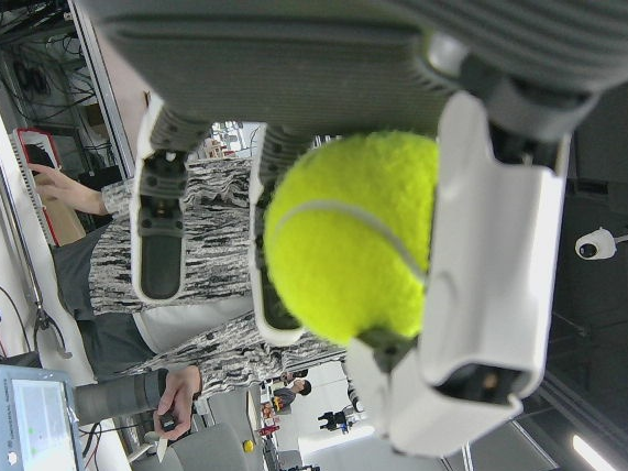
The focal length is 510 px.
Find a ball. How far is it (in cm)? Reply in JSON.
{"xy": [348, 222], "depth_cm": 10.1}
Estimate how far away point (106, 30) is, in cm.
7.7
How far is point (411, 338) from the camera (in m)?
0.09
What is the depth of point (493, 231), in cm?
6.7
